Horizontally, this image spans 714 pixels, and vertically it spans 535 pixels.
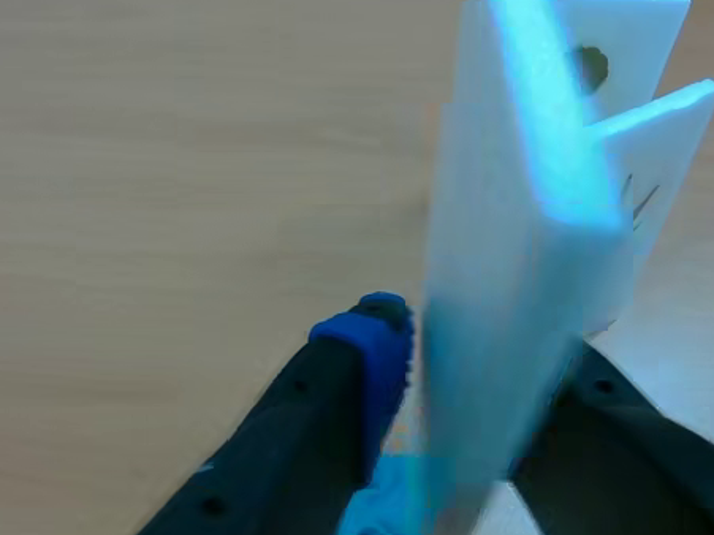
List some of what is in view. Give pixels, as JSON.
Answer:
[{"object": "white card", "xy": [523, 217]}]

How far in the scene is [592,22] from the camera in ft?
0.639

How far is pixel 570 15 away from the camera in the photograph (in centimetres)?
19.3

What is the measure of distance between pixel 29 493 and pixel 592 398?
160 millimetres

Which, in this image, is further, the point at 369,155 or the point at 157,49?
the point at 157,49

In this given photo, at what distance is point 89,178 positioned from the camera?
0.862 feet

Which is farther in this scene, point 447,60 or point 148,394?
point 447,60

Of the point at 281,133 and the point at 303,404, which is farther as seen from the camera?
the point at 281,133

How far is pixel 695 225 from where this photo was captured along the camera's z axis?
264mm

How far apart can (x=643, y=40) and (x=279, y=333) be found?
0.154m

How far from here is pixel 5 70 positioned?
307 mm

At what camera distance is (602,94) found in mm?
214

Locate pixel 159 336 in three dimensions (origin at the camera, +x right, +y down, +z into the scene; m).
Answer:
(-0.067, 0.024, 0.214)

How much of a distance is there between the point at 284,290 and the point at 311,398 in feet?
0.414

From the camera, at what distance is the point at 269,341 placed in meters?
0.215

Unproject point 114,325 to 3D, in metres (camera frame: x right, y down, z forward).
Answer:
(-0.083, 0.020, 0.216)

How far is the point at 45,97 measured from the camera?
29.6 cm

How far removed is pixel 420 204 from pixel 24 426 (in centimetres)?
16.4
